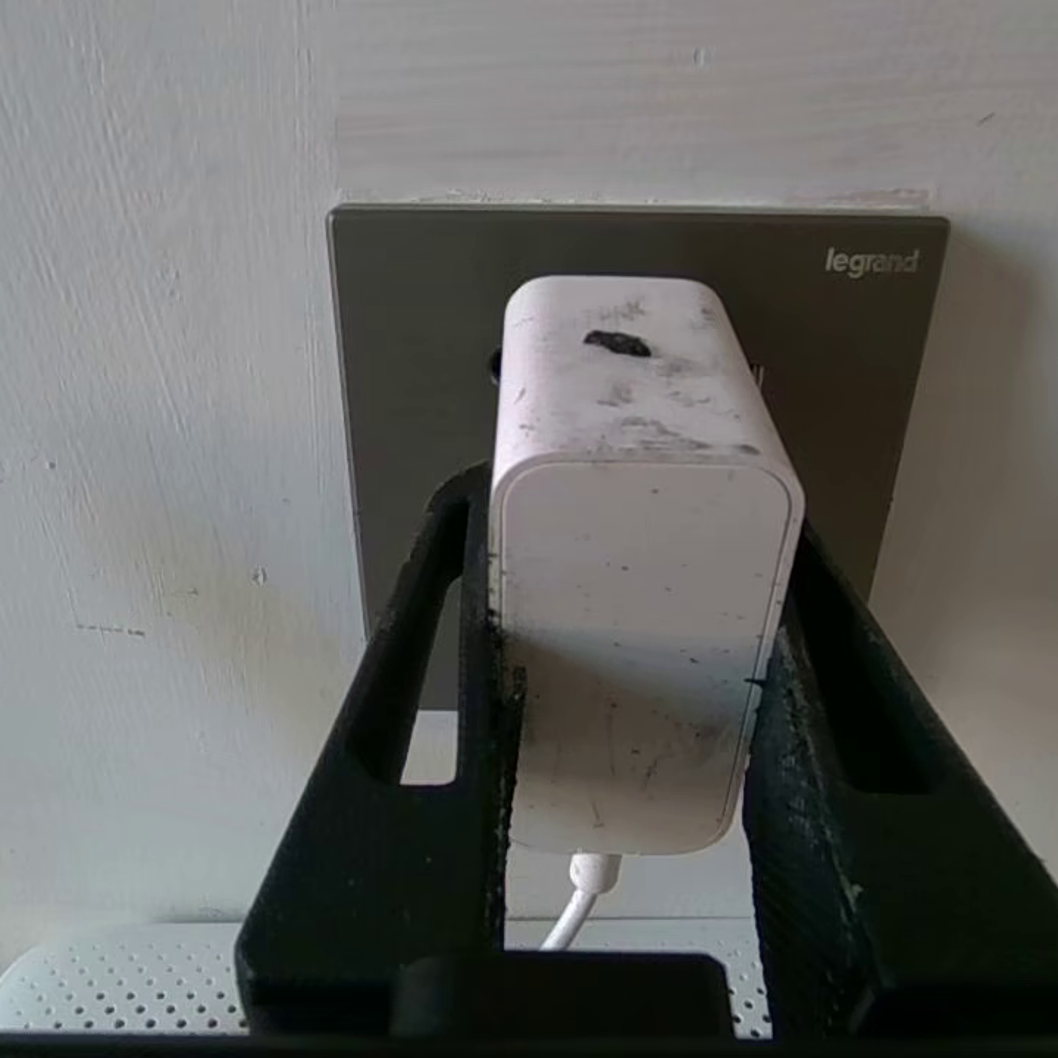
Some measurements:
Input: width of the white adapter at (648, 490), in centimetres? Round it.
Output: Probably around 3 cm.
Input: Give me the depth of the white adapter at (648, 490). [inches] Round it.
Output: About 4 in.
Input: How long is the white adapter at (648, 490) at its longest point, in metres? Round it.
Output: Roughly 0.08 m at its longest.
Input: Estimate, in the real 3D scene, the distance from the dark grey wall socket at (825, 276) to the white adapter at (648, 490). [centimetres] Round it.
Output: It comes to 7 cm.
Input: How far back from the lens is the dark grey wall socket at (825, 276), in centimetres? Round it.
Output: It's about 15 cm away.
